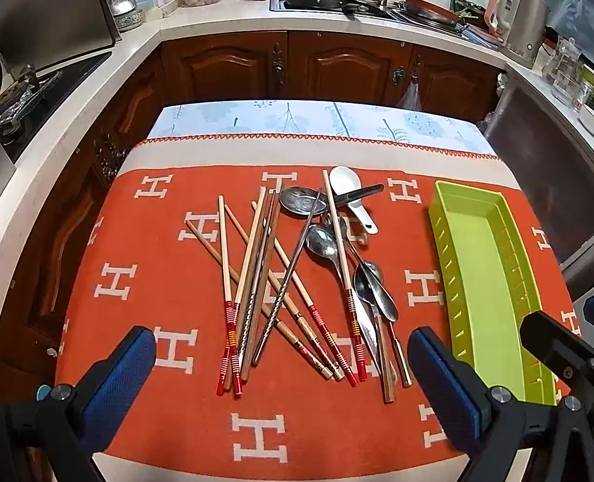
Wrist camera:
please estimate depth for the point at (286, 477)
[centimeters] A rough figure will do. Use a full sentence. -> The point at (286, 477) appears at a camera distance of 20 centimeters.
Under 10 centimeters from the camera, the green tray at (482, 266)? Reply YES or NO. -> NO.
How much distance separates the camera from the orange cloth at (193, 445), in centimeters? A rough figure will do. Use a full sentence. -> The camera sees the orange cloth at (193, 445) at a depth of 21 centimeters.
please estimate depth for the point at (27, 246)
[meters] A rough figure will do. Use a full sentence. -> The point at (27, 246) has a depth from the camera of 0.26 meters.
